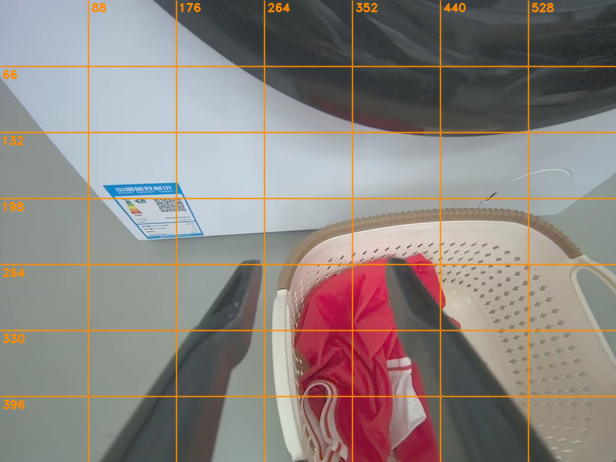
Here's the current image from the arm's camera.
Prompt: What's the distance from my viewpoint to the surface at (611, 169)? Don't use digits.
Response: Thirteen inches

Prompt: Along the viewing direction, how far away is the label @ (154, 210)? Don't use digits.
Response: Thirteen inches

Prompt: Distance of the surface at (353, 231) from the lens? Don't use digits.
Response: Eleven inches

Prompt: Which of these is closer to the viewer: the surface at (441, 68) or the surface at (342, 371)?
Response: The surface at (441, 68)

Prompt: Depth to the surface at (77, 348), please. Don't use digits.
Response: Fourteen inches

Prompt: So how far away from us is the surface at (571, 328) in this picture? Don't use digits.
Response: Eleven inches

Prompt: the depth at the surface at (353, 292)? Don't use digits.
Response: Twelve inches

